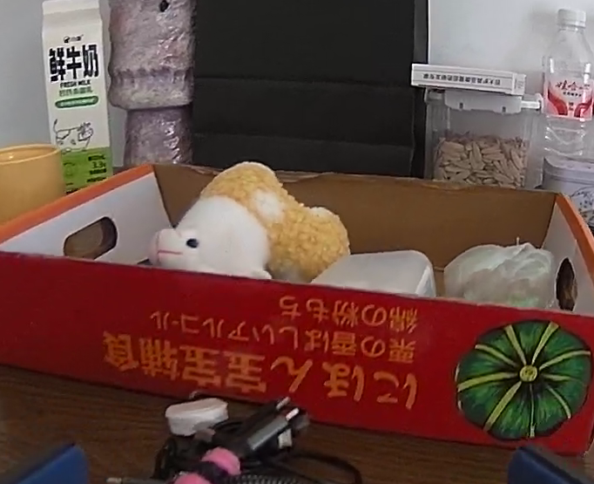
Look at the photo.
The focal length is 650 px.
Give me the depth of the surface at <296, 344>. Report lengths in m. 0.281
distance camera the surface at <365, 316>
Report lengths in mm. 267
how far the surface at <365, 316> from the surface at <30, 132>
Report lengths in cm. 84.5
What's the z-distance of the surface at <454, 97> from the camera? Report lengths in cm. 61.5
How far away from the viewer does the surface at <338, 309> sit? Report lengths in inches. 10.6
